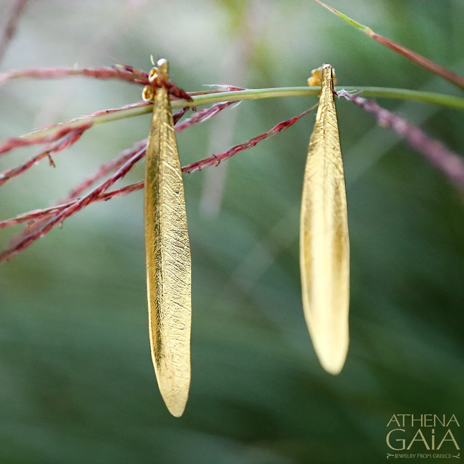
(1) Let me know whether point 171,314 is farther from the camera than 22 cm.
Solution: No.
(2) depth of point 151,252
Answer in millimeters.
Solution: 100
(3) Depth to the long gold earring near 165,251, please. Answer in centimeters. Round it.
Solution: 10
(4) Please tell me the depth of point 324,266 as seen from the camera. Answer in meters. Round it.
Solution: 0.10
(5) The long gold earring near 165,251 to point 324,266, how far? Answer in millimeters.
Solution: 25
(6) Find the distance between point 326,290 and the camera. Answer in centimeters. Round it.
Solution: 9
